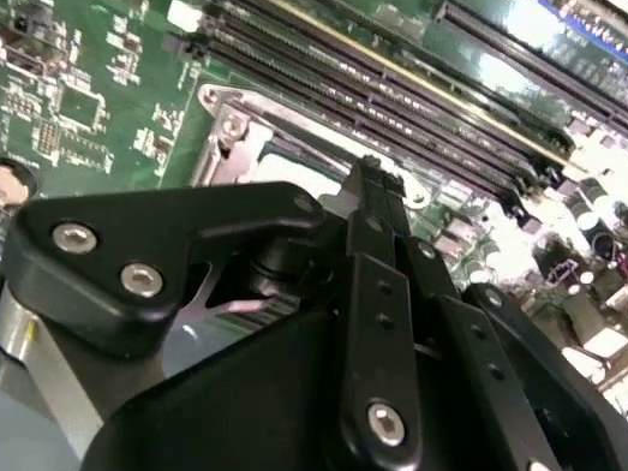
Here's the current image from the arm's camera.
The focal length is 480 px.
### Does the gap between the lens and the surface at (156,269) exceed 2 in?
Yes.

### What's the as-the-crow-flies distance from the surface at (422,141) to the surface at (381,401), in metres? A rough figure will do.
Around 0.14 m, point to point.

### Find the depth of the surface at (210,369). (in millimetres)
Close to 68 mm.

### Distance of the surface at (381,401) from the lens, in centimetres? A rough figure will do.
Depth: 7 cm.

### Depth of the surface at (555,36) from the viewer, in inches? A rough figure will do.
I'd estimate 6 in.

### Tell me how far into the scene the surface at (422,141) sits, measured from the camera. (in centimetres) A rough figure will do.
19 cm from the camera.

